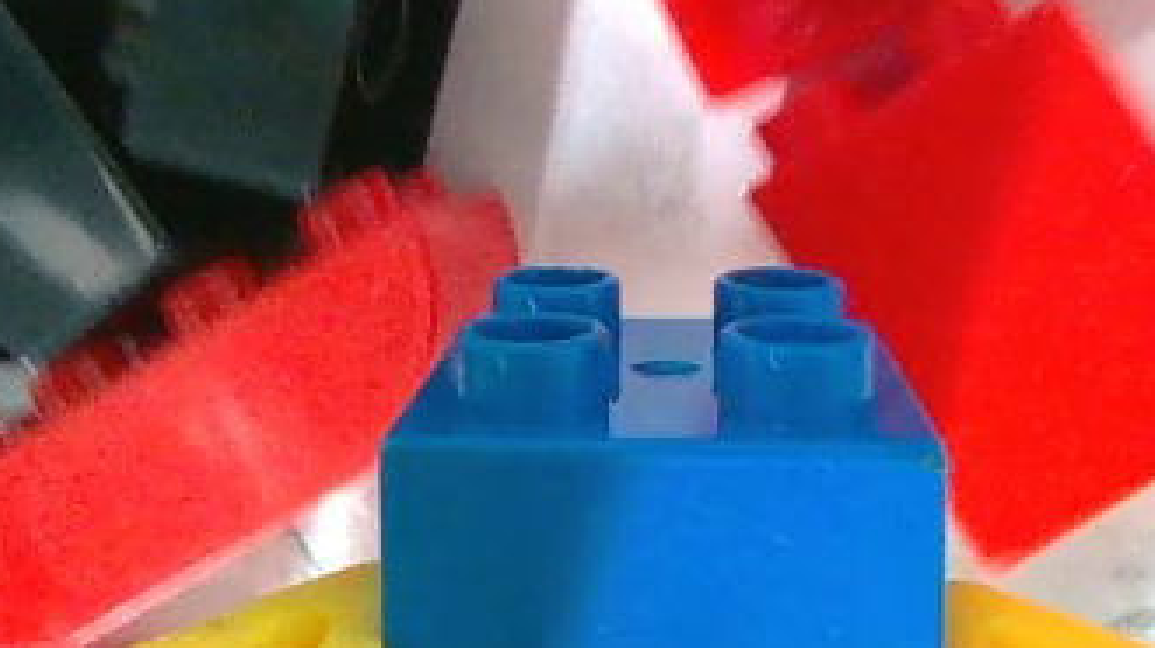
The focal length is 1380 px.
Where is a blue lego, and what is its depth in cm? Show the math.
Location: (666, 527)
Opposite edges: (386, 607), (943, 607)
Apparent size = 943 - 386 = 557 px
Actual size: about 3.0 cm
Distance from the camera = focal length * actual size / apparent size = 1380 * 3.0 / 557 = 7.4 cm
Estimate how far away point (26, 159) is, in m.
0.125
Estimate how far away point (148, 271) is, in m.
0.124
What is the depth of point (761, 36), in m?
0.128
